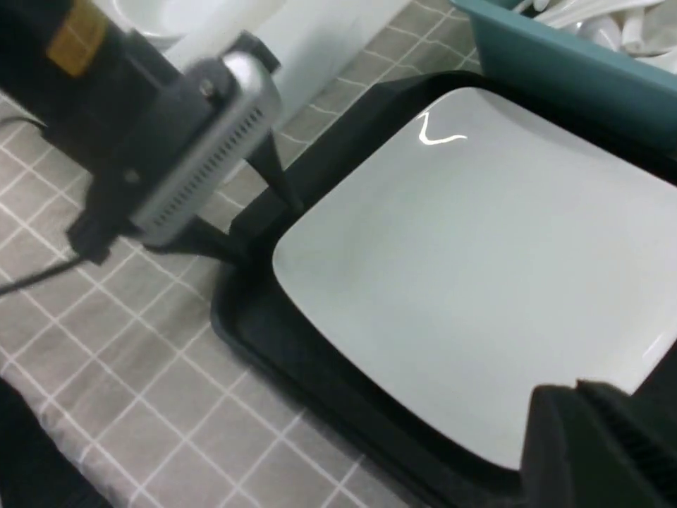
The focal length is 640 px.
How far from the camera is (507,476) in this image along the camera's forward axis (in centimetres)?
37.1

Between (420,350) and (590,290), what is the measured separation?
119 mm

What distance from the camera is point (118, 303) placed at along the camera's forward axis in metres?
0.471

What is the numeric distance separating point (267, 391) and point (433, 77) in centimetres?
28.7

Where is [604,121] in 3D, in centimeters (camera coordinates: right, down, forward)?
(20.1, -10.0, 48.7)

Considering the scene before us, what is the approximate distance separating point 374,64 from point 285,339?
0.887 ft

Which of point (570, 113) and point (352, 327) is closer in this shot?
point (352, 327)

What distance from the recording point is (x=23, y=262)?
0.500 meters

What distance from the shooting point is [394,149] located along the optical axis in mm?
496

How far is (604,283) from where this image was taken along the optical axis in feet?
1.391

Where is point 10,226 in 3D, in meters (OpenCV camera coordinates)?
(-0.265, -0.022, 0.521)

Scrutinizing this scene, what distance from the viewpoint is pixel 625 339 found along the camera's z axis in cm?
39.8

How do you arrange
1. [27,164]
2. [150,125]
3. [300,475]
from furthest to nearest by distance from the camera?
[27,164] > [300,475] > [150,125]

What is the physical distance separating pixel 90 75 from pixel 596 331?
326mm

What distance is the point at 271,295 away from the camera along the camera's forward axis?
0.453m

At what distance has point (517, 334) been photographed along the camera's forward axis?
41.4 centimetres

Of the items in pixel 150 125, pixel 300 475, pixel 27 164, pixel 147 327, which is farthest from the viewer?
pixel 27 164

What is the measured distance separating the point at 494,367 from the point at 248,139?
230 mm

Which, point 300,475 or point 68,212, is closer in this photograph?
point 300,475

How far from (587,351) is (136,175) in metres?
0.292

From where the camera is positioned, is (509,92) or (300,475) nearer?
(300,475)

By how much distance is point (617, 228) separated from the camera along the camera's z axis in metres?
0.440

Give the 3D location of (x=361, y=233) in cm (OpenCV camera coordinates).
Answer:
(1.7, -1.5, 46.9)
